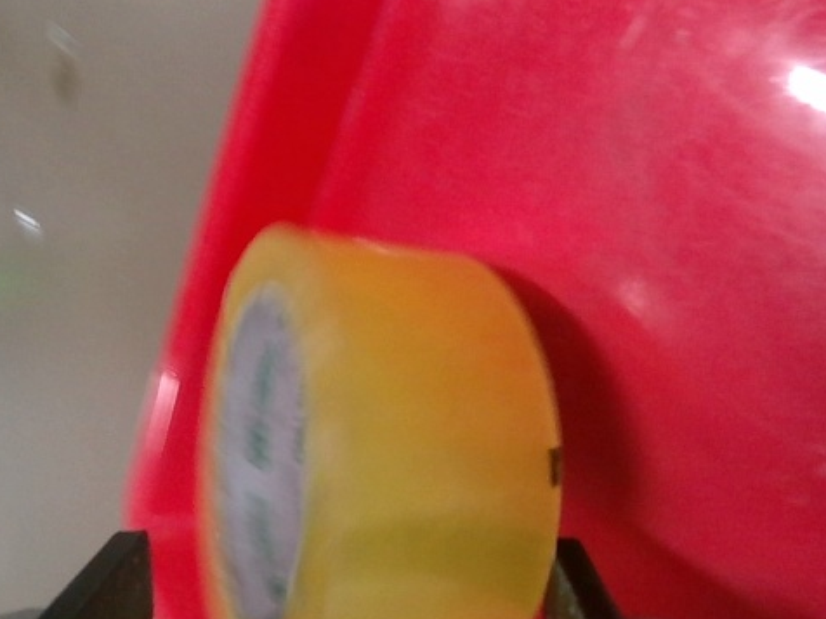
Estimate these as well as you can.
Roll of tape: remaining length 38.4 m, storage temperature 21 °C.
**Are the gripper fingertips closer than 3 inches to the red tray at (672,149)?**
no

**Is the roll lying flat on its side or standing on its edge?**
It is standing on its edge.

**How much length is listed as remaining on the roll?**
38.4 m remaining

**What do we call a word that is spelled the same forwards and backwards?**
A word that reads the same in both directions is called a palindrome.

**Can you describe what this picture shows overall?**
A roll of yellowish tape stands on its edge inside a shiny red plastic tray. A plain greyish surface lies beyond the tray's rim, and dark gripper tips poke in at the bottom. The picture is rather blurry.

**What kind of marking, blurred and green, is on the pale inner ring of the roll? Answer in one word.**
Lettering

